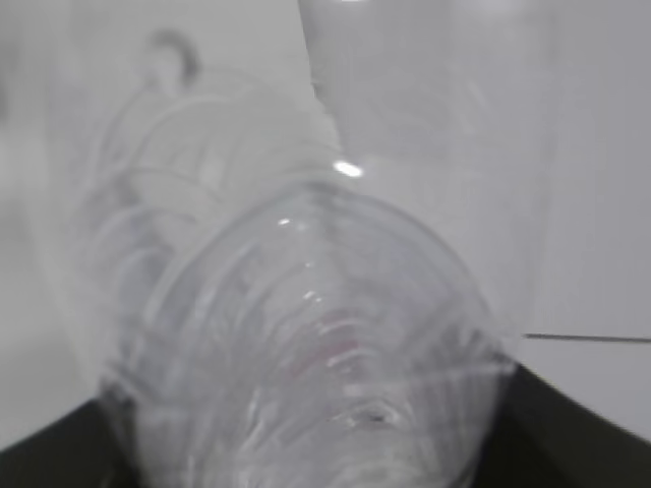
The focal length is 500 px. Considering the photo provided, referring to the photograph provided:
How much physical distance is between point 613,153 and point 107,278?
0.882 ft

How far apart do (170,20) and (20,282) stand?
14.3 cm

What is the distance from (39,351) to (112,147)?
9.7 cm

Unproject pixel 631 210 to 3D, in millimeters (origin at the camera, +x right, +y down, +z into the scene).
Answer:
(166, -8, 275)

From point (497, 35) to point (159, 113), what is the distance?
0.19m

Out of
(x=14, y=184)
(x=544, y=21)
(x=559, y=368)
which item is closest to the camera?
(x=14, y=184)

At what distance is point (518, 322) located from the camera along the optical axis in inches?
12.45

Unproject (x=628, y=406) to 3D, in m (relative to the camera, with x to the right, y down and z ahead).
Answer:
(0.179, 0.108, 0.300)

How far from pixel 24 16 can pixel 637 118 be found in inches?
11.76

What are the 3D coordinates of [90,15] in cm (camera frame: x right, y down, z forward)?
(-11.1, -9.8, 23.4)

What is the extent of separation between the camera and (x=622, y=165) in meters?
0.27

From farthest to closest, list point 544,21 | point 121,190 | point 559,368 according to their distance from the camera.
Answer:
point 559,368
point 544,21
point 121,190

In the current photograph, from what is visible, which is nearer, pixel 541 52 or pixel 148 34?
pixel 148 34

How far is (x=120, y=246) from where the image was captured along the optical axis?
0.775ft

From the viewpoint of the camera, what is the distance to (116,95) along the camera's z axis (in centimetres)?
24.4

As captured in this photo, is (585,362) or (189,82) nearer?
(189,82)

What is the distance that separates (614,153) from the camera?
27.4 cm

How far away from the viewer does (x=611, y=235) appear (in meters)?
0.28

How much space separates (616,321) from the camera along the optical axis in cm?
29.1

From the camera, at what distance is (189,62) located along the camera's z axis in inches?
10.17

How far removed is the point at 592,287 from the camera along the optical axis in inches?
11.62

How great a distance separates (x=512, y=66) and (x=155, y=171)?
20.6 centimetres

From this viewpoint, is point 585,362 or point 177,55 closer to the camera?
point 177,55
